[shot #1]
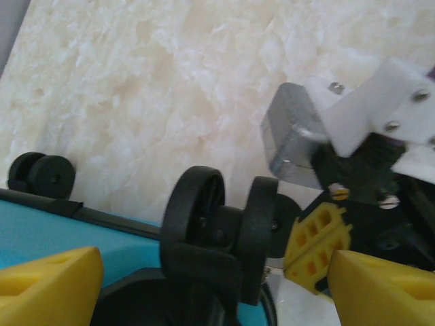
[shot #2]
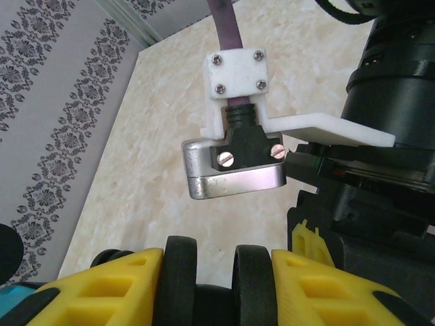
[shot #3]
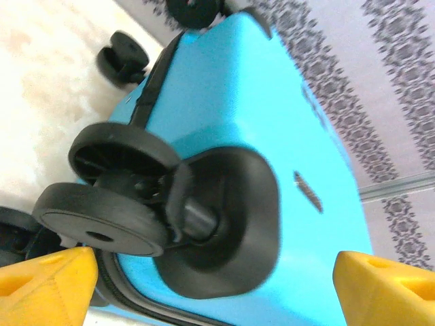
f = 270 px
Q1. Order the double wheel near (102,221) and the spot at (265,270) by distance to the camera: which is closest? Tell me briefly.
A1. The double wheel near (102,221), by the look of it.

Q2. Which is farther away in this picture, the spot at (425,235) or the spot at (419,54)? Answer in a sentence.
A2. I think the spot at (425,235).

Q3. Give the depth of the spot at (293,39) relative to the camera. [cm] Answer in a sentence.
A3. The camera is 47.0 cm from the spot at (293,39).

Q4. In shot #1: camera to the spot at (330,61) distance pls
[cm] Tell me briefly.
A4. Looks like 29.2 cm.

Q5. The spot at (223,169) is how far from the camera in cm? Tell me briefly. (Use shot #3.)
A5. Depth: 15.4 cm.

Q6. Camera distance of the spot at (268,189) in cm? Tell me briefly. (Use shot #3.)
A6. Roughly 15.8 cm from the viewpoint.

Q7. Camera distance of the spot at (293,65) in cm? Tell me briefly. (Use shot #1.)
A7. Somewhere near 30.1 cm.

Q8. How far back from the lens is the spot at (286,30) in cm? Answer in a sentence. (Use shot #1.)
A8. I'd say 31.0 cm.

